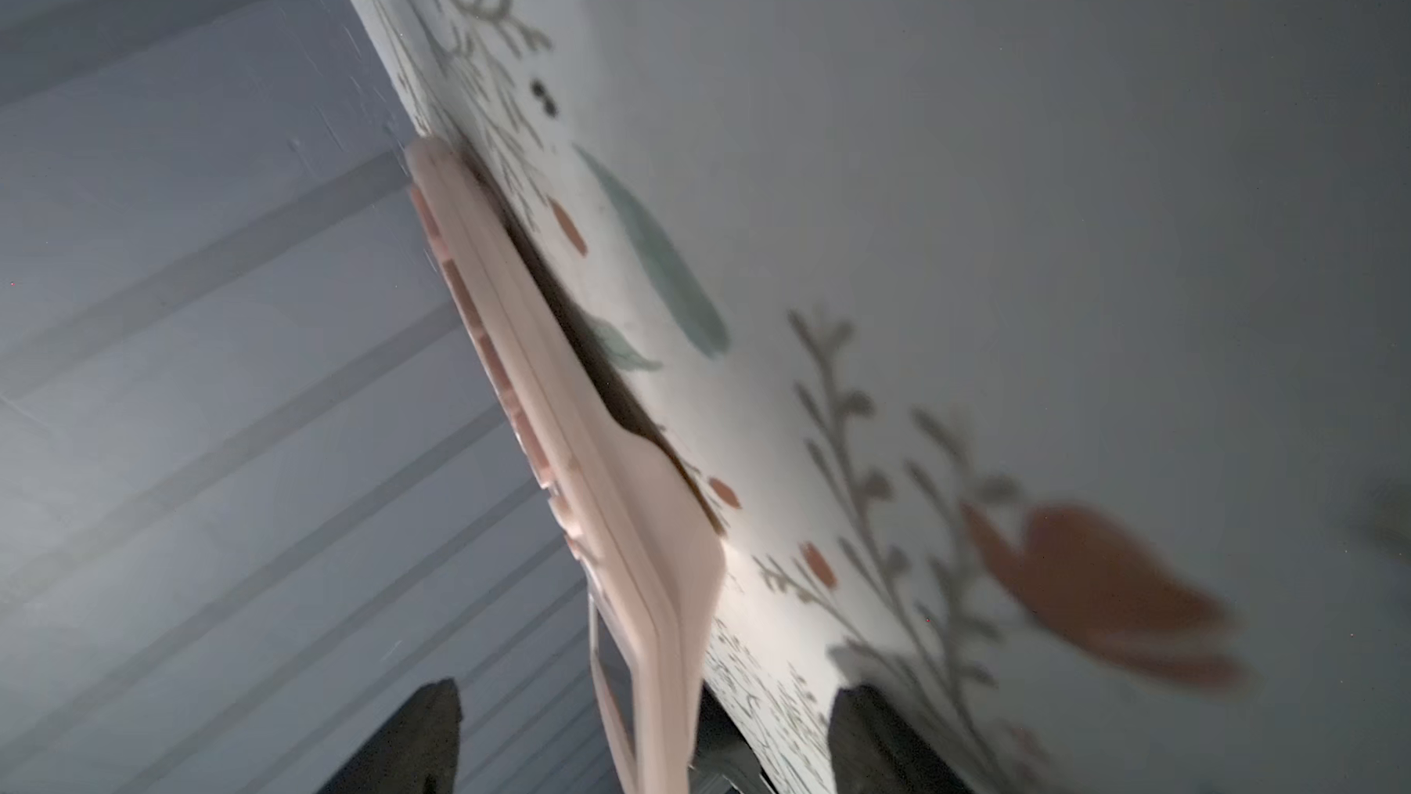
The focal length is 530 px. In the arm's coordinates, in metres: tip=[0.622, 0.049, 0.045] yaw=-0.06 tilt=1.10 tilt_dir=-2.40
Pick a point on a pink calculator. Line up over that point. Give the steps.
Pink calculator: at (630, 604)
Spot straight below the gripper: (660, 707)
Offset right in the image ≈ -0.016 m
Offset up in the image ≈ 0.003 m
Image right, in the arm's axes = (cos(yaw), sin(yaw)) = (cos(-0.06), sin(-0.06)) = (0.998, -0.060)
Image up, in the arm's axes = (-sin(yaw), cos(yaw)) = (0.060, 0.998)
Move = offset right × image right + offset up × image up = -0.016 × (0.998, -0.060) + 0.003 × (0.060, 0.998) = (-0.016, 0.004) m
Goal = tip + move = (0.622, 0.049) + (-0.016, 0.004) = (0.606, 0.053) m
Length of the move = √((-0.016)² + 0.004²) = 0.016 m
Lined up already (within 0.02 m)? 0.016 < 0.02, so yes
